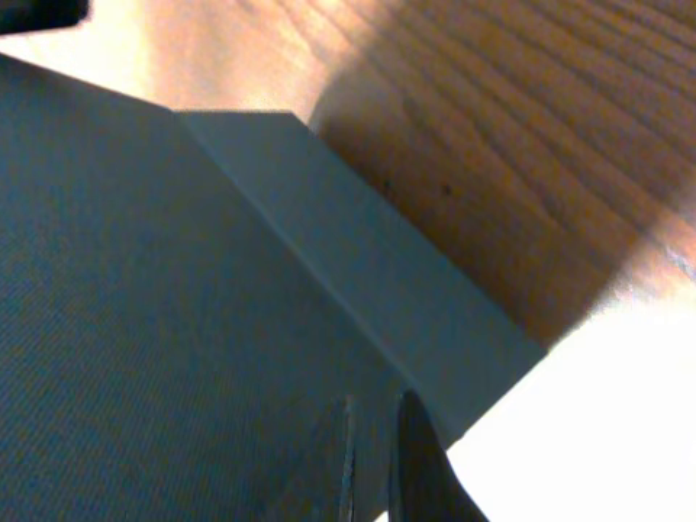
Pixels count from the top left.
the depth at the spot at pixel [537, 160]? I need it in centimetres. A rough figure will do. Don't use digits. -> Twenty-two centimetres.
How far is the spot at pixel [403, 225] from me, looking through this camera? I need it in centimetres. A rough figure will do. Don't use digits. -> Twenty-six centimetres.
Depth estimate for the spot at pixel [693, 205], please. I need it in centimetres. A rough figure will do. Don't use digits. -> Eighteen centimetres.
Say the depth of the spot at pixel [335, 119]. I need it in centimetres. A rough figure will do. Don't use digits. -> Twenty-nine centimetres.
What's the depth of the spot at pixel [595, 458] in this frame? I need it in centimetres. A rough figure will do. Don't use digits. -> Twenty-two centimetres.
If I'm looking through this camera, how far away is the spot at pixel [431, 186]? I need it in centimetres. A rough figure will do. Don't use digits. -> Twenty-six centimetres.
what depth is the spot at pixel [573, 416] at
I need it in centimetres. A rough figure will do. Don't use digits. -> Twenty-three centimetres.
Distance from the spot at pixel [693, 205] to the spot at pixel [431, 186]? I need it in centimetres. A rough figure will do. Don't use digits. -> Twelve centimetres.
